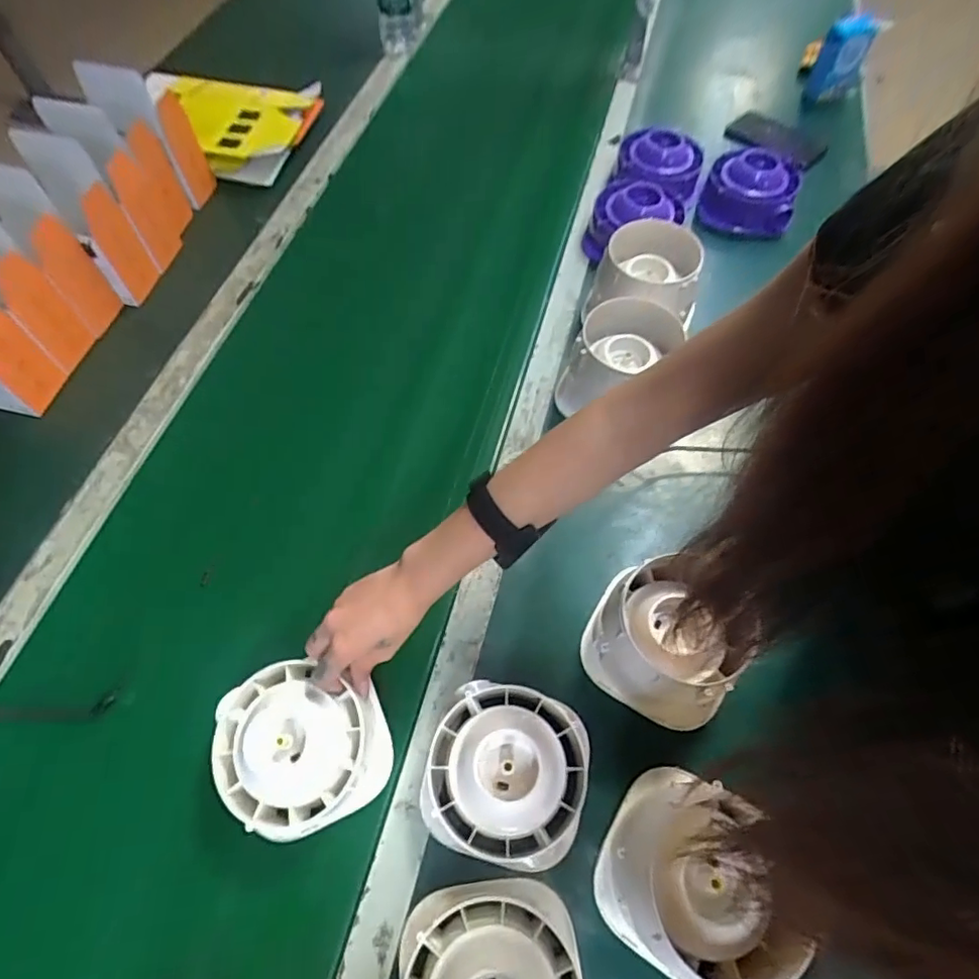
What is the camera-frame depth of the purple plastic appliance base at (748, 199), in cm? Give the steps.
Opposite edges: (700, 193), (798, 193)
True span across the line of sight ≈ 14.4 cm
Apparent span = 798 − 700 = 98 px
Focal length ≈ 570 px
Distance = focal length × true span ÷ apparent span = 570 × 14.4 ÷ 98 = 83.8 cm
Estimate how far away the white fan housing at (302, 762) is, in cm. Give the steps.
Opposite edges: (210, 753), (394, 753)
True span across the line of sight ≈ 15.9 cm
Apparent span = 394 − 210 = 184 px
Distance = focal length × true span ÷ apparent span = 570 × 15.9 ÷ 184 = 49.3 cm
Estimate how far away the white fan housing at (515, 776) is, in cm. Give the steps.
Opposite edges: (507, 683), (507, 869)
True span across the line of sight ≈ 15.6 cm
Apparent span = 869 − 683 = 186 px
Distance = focal length × true span ÷ apparent span = 570 × 15.6 ÷ 186 = 47.8 cm
